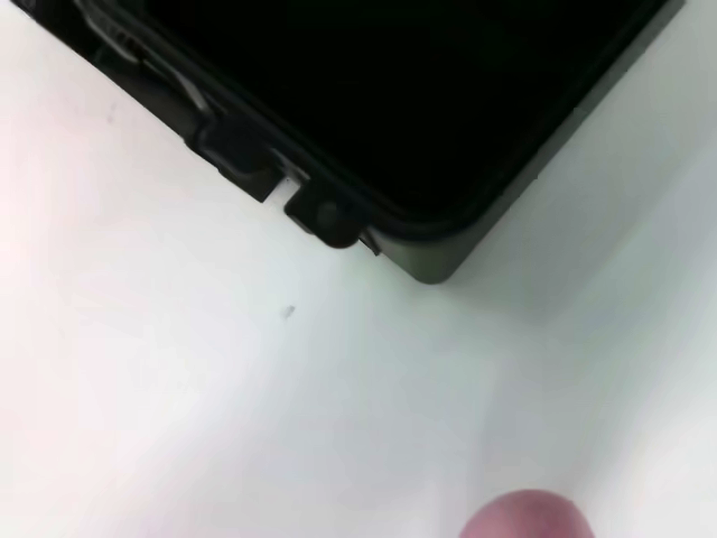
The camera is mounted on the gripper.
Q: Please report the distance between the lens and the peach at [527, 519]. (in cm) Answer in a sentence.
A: From the lens, the peach at [527, 519] is about 23.9 centimetres away.
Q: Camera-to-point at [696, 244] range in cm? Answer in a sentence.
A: Along the camera's viewing axis, the point at [696, 244] is 25.2 centimetres out.
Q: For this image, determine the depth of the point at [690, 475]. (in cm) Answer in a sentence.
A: The camera sees the point at [690, 475] at a depth of 23.7 centimetres.
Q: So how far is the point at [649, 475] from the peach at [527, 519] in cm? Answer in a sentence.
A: The estimated distance from the peach at [527, 519] to the point at [649, 475] is 4.4 centimetres.
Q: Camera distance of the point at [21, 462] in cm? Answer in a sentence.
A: The distance between the lens and the point at [21, 462] is 27.9 centimetres.
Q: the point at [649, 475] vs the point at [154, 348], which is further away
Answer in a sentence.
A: Ranking the point at [649, 475] and the point at [154, 348] by depth, the farther comes out as the point at [154, 348].
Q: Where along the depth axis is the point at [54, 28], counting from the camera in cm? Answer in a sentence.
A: Seen from the camera, the point at [54, 28] lies at a depth of 25.3 centimetres.
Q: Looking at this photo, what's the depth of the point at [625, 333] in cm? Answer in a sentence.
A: The estimated depth of the point at [625, 333] from the camera is 25.1 centimetres.
